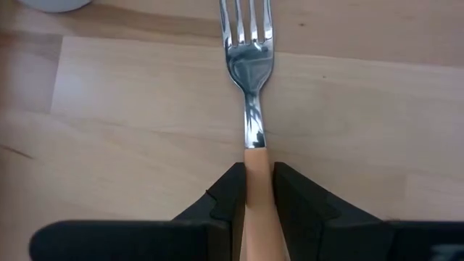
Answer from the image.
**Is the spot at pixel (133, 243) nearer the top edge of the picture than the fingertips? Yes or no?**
no

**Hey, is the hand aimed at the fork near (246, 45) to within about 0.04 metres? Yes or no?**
no

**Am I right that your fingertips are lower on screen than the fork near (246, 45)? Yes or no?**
yes

